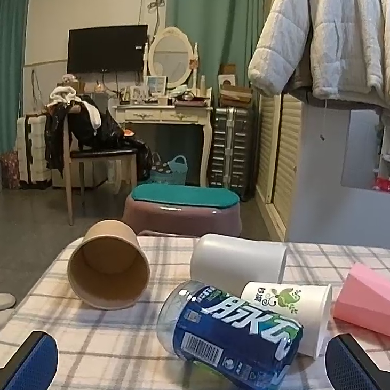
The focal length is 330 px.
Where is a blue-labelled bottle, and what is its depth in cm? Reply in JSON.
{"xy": [233, 338], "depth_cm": 23.4}
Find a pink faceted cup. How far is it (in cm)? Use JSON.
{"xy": [377, 306], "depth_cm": 29.8}
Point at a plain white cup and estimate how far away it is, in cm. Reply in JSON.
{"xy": [238, 258], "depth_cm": 35.2}
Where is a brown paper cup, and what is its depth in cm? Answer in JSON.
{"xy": [110, 264], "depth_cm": 41.2}
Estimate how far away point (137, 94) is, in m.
2.465
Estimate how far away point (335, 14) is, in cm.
85.3
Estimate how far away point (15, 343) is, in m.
0.282
